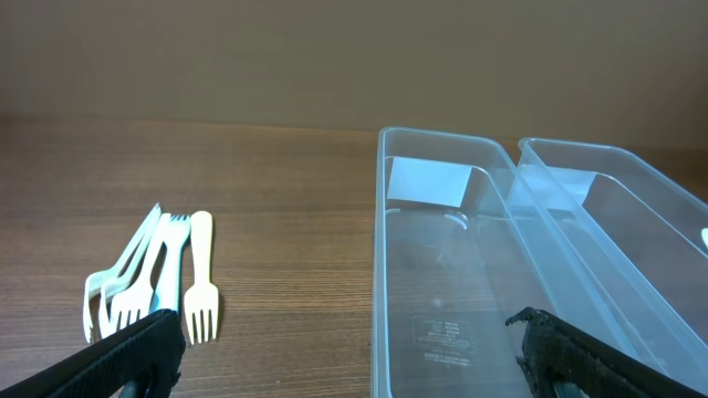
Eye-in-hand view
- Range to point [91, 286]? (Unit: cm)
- Relative to the camera, point [91, 286] sits at a depth of 28.0 cm.
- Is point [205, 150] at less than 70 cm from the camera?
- yes
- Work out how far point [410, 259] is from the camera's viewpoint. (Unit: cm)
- Point [410, 259] lies at roughly 36.2 cm from the camera.
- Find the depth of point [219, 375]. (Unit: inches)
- The camera sees point [219, 375] at a depth of 9.7 in.
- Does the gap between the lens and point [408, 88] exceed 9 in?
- yes
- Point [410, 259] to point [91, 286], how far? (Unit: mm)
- distance from point [410, 259] to point [91, 286] is roughly 277 mm
